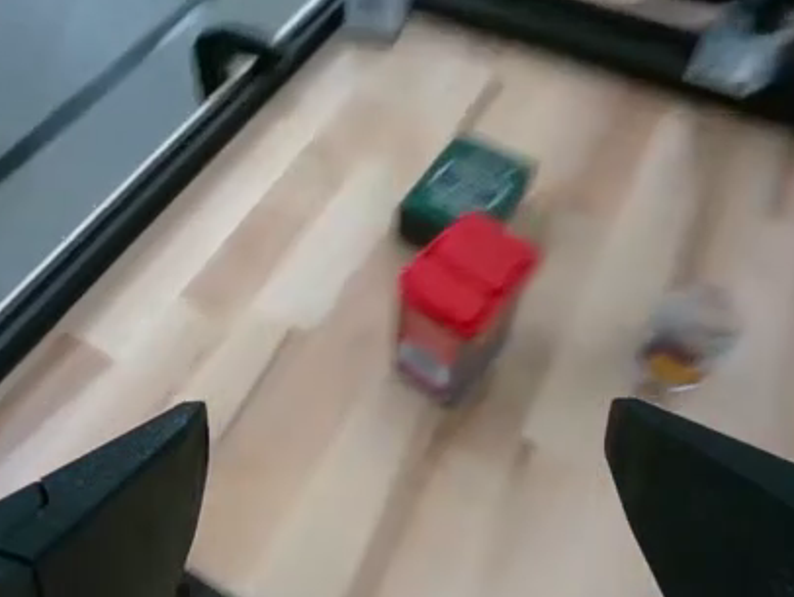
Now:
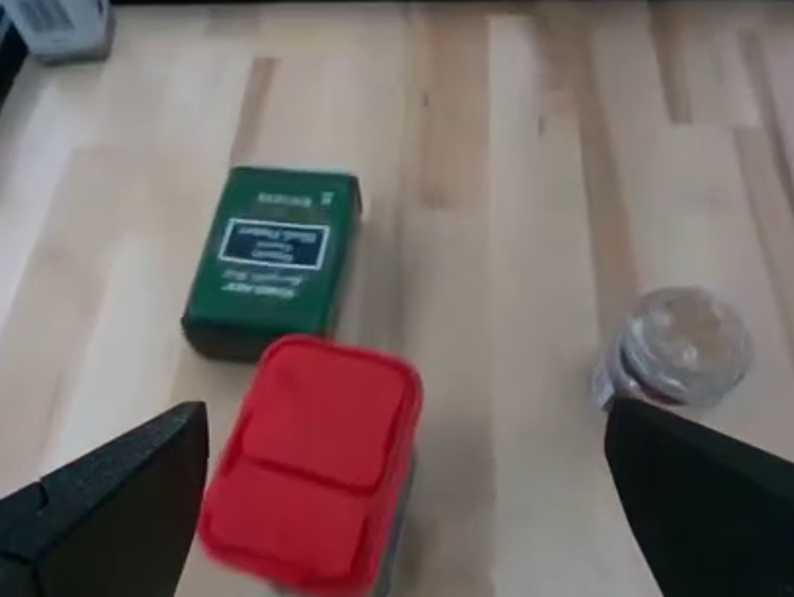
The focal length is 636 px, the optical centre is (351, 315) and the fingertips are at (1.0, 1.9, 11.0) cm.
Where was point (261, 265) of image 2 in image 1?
[455, 194]
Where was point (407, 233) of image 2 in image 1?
[551, 220]
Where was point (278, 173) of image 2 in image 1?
[483, 149]
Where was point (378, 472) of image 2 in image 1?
[502, 283]
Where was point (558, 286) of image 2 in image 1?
[638, 284]
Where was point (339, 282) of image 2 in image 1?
[502, 218]
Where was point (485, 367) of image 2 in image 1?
[570, 309]
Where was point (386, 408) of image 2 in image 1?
[515, 261]
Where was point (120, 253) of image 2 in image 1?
[362, 164]
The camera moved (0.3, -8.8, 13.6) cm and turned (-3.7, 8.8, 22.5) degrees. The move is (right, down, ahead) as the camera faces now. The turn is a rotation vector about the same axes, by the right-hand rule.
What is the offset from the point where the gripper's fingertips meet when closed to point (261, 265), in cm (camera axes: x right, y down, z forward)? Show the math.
In image 1: (455, 194)
Lens distortion: small
Without the rotation = (455, 194) rotated by (3.7, -8.8, -22.5) degrees = (297, 141)
Shift in y = 141 - 265 = -124 px
Pixels from centre = 141 - 315 = -174 px
Depth = (focal length * move down - pixels from centre * move ahead) / shift = (636 * (-8.8) - (-174) * 13.6) / (-124) = (-5596.8 - (-2366.4)) / (-124) = -3230.4 / (-124) = 26.1 cm
Right of the camera = (x - centre x) * depth / focal length = (261 - 351) * 26.1 / 636 = -3.7 cm
Down from the camera = (y - centre y) * depth / focal length = (265 - 315) * 26.1 / 636 = -2.1 cm
Offset = (right, down, depth) - fingertips = (-3.7, -2.1, 26.1) - (1.0, 1.9, 11.0) = (-4.7, -4.0, 15.1) cm
Between the fingers? no
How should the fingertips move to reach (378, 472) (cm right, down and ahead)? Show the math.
In image 1: (502, 283)
Lens distortion: small
Without the rotation = (502, 283) rotated by (3.7, -8.8, -22.5) degrees = (374, 208)
Shift in y = 208 - 472 = -264 px
Pixels from centre = 208 - 315 = -107 px
Depth = (focal length * move down - pixels from centre * move ahead) / shift = (636 * (-8.8) - (-107) * 13.6) / (-264) = (-5596.8 - (-1455.2)) / (-264) = -4141.6 / (-264) = 15.7 cm
Right of the camera = (x - centre x) * depth / focal length = (378 - 351) * 15.7 / 636 = 0.7 cm
Down from the camera = (y - centre y) * depth / focal length = (472 - 315) * 15.7 / 636 = 3.9 cm
Offset = (right, down, depth) - fingertips = (0.7, 3.9, 15.7) - (1.0, 1.9, 11.0) = (-0.3, 2.0, 4.7) cm
Between the fingers? no
